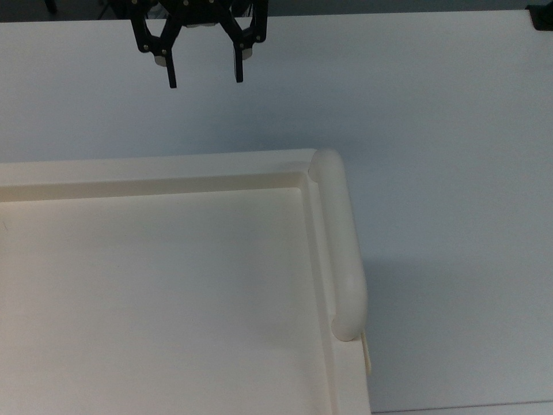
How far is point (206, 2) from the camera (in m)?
0.51
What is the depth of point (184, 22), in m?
0.53
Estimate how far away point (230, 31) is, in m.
0.53
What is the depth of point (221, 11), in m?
0.52
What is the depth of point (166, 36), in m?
0.53
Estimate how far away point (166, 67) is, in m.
0.56
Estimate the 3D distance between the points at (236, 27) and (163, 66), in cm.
9.1
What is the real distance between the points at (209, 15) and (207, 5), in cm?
1.1
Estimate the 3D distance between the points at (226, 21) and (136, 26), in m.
0.09
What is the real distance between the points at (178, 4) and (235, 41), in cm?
7.2
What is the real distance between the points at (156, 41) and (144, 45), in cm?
1.5
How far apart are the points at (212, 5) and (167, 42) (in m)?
0.06
